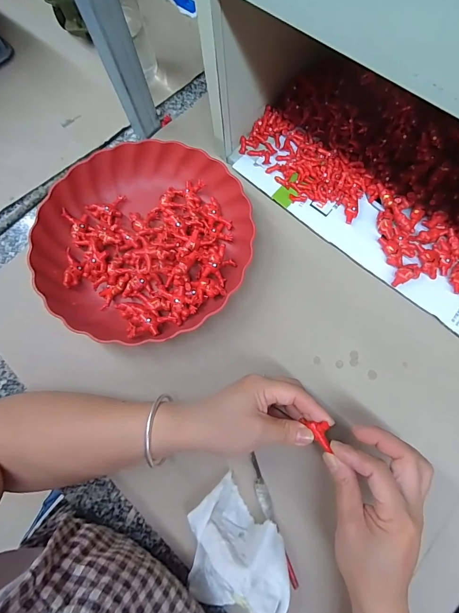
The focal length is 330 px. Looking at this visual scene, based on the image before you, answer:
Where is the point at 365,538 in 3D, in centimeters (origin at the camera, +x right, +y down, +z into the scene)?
(10.5, 17.4, 26.0)

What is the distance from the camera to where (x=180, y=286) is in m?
0.380

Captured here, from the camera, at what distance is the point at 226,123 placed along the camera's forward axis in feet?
1.230

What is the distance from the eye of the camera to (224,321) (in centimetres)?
39.0

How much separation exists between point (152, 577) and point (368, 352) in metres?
0.283

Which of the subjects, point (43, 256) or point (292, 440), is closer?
point (292, 440)

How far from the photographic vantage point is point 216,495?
1.104 ft

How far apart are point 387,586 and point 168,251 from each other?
0.356 m

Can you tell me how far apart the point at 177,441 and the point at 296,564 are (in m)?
0.178

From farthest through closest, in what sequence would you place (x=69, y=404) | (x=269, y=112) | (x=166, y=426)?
(x=269, y=112) > (x=69, y=404) > (x=166, y=426)

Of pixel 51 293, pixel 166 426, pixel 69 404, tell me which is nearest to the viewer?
pixel 166 426

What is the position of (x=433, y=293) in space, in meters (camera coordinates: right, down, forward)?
(0.242, -0.017, 0.370)

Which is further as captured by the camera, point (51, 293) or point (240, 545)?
point (51, 293)

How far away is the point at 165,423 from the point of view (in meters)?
0.308

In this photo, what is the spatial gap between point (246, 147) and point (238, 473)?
39.8 centimetres

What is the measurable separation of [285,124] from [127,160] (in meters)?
0.218

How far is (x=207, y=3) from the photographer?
0.244 metres

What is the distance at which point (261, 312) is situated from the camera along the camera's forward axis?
392mm

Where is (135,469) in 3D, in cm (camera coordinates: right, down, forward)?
(-9.6, 16.5, 36.3)

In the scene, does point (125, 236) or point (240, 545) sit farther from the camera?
point (125, 236)

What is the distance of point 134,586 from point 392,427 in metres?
0.271

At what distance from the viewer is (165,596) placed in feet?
0.883

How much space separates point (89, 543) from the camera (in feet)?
0.877
